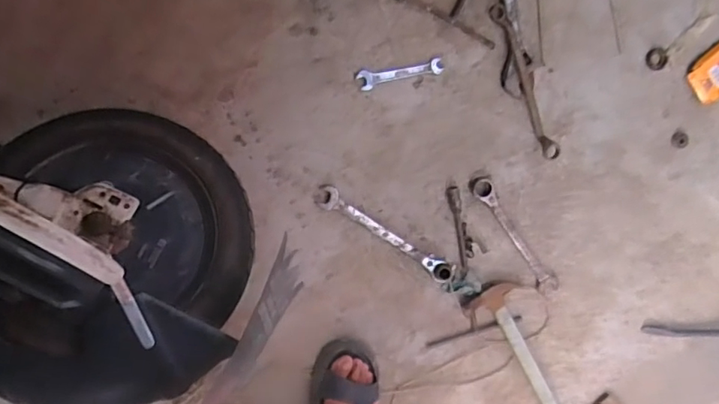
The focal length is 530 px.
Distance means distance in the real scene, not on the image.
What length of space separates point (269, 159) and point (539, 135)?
1.625ft

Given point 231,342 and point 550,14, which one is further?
point 550,14

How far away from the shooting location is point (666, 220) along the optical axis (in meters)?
1.081

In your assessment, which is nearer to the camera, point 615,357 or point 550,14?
point 550,14

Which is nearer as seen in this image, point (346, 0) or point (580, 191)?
point (346, 0)

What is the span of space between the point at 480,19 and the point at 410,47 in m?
0.133

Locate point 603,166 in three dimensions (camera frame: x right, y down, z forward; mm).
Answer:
(474, -69, 1030)

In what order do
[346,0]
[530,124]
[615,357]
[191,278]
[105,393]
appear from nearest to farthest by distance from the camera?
[105,393], [191,278], [346,0], [530,124], [615,357]

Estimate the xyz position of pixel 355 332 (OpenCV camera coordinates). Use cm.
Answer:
(-0.8, 23.9, 97.3)

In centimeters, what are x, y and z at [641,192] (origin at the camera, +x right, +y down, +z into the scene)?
(56.0, -1.9, 105.4)

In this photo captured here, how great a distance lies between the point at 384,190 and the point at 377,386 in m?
0.361

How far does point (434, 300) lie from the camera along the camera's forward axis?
1.006m

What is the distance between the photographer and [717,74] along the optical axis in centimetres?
102.0

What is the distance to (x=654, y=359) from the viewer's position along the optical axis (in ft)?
3.715

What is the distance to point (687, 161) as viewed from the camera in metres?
1.057

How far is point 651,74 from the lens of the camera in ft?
3.331

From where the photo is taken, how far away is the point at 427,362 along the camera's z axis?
1027 millimetres

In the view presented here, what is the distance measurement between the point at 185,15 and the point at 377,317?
621 mm

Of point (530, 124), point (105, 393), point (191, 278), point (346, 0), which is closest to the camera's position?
point (105, 393)

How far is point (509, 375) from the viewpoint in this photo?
3.473 ft

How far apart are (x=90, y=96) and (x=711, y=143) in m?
1.156

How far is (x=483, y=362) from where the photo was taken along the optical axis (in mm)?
1047

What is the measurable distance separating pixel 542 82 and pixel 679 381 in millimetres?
736
